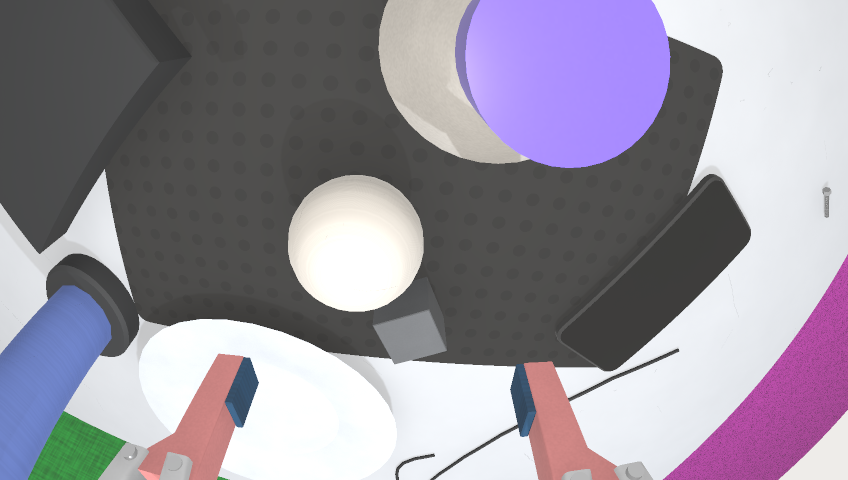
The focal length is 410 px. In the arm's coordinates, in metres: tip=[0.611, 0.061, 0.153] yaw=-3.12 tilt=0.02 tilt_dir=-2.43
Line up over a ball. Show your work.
Ball: at (355, 243)
Where the gripper would land: (389, 269)
Offset right in the image ≈ -0.013 m
Offset up in the image ≈ 0.013 m
Image right, in the arm's axes = (cos(yaw), sin(yaw)) = (cos(-3.12), sin(-3.12)) = (-1.000, -0.022)
Image up, in the arm's axes = (-sin(yaw), cos(yaw)) = (0.022, -1.000)
Move = offset right × image right + offset up × image up = -0.013 × (-1.000, -0.022) + 0.013 × (0.022, -1.000) = (0.013, -0.013) m
New position = tip + move = (0.611, 0.061) + (0.013, -0.013) = (0.624, 0.048) m
Distance to move = √(0.013² + (-0.013)²) = 0.018 m
Lined up already (within 0.02 m)? 0.018 < 0.02, so yes
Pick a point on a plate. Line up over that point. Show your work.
Plate: at (290, 405)
Where the gripper would land: (389, 269)
Offset right in the image ≈ -0.089 m
Offset up in the image ≈ -0.168 m
Image right, in the arm's axes = (cos(yaw), sin(yaw)) = (cos(-3.12), sin(-3.12)) = (-1.000, -0.022)
Image up, in the arm's axes = (-sin(yaw), cos(yaw)) = (0.022, -1.000)
Move = offset right × image right + offset up × image up = -0.089 × (-1.000, -0.022) + (-0.168) × (0.022, -1.000) = (0.085, 0.170) m
New position = tip + move = (0.611, 0.061) + (0.085, 0.170) = (0.696, 0.231) m
Distance to move = √(0.085² + 0.170²) = 0.190 m
Lined up already (within 0.02 m)? 0.190 ≥ 0.02, so no
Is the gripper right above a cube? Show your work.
Cube: at (411, 324)
Where the gripper would land: (389, 269)
Offset right in the image ≈ 0.010 m
Offset up in the image ≈ -0.054 m
Image right, in the arm's axes = (cos(yaw), sin(yaw)) = (cos(-3.12), sin(-3.12)) = (-1.000, -0.022)
Image up, in the arm's axes = (-sin(yaw), cos(yaw)) = (0.022, -1.000)
Move = offset right × image right + offset up × image up = 0.010 × (-1.000, -0.022) + (-0.054) × (0.022, -1.000) = (-0.011, 0.054) m
New position = tip + move = (0.611, 0.061) + (-0.011, 0.054) = (0.600, 0.115) m
Distance to move = √((-0.011)² + 0.054²) = 0.055 m
Lined up (within 0.02 m)? 0.055 ≥ 0.02, so no
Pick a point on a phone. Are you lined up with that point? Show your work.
Phone: at (658, 278)
Where the gripper would land: (389, 269)
Offset right in the image ≈ 0.177 m
Offset up in the image ≈ -0.044 m
Image right, in the arm's axes = (cos(yaw), sin(yaw)) = (cos(-3.12), sin(-3.12)) = (-1.000, -0.022)
Image up, in the arm's axes = (-sin(yaw), cos(yaw)) = (0.022, -1.000)
Move = offset right × image right + offset up × image up = 0.177 × (-1.000, -0.022) + (-0.044) × (0.022, -1.000) = (-0.178, 0.040) m
New position = tip + move = (0.611, 0.061) + (-0.178, 0.040) = (0.433, 0.101) m
Distance to move = √((-0.178)² + 0.040²) = 0.182 m
Lined up (within 0.02 m)? 0.182 ≥ 0.02, so no
